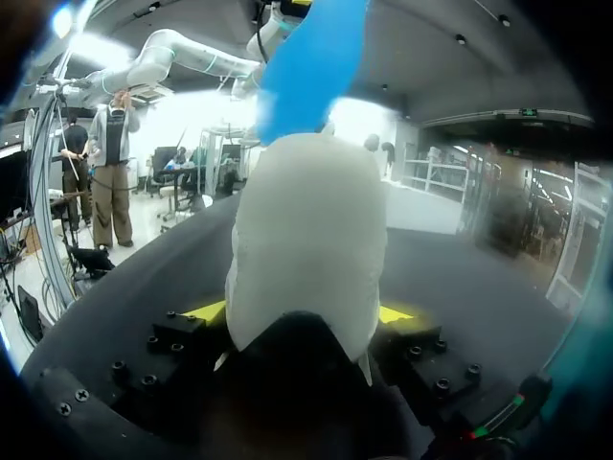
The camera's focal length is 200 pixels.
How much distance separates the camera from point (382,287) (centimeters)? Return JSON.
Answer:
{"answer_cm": 19.7}
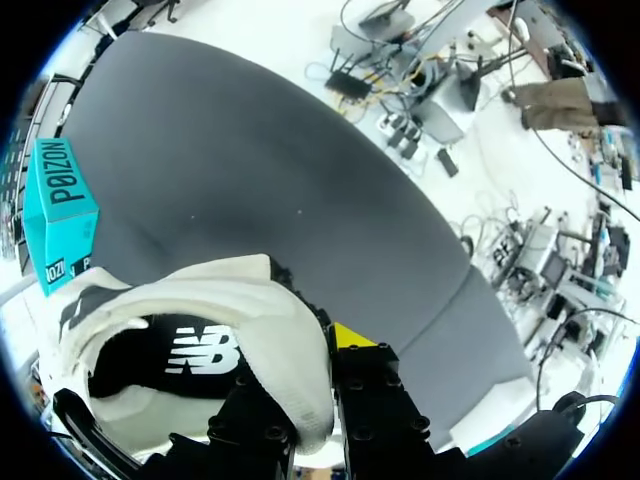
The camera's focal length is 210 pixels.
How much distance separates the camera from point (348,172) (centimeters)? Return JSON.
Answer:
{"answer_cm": 27.9}
